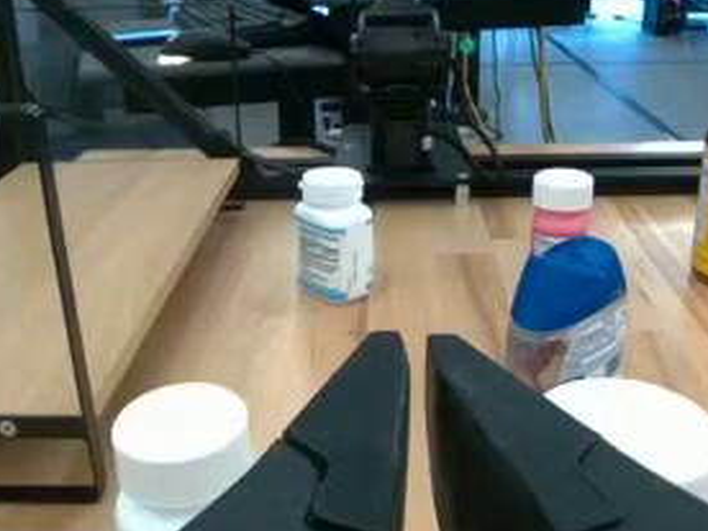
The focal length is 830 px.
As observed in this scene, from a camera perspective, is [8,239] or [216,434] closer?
[216,434]

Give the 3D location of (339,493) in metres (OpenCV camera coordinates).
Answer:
(-0.001, 0.018, 0.065)

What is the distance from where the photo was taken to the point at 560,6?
112.3 cm

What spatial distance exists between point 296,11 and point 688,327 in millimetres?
883

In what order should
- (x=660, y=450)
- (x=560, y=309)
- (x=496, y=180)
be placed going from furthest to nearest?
(x=496, y=180) > (x=560, y=309) > (x=660, y=450)

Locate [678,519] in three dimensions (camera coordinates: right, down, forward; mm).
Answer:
(24, 19, 62)

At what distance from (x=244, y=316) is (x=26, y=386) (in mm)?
185

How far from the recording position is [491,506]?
7.5 cm

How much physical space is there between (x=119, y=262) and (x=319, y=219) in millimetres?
130

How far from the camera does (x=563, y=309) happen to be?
37.9cm

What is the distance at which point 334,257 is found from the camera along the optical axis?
0.550 meters

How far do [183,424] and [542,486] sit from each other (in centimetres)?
21.5

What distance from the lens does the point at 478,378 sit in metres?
0.091

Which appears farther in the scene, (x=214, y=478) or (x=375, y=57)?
(x=375, y=57)

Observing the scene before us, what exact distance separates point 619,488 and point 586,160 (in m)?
0.775

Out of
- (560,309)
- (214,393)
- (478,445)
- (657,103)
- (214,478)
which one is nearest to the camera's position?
(478,445)

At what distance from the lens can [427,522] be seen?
1.194 ft

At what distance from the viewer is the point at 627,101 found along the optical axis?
439.3cm

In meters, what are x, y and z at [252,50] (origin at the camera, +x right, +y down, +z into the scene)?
(-0.143, -0.304, 1.167)

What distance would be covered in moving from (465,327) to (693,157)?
16.00 inches

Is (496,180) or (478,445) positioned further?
(496,180)

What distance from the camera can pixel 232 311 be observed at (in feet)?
1.835

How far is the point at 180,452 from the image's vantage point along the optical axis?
25.6 cm
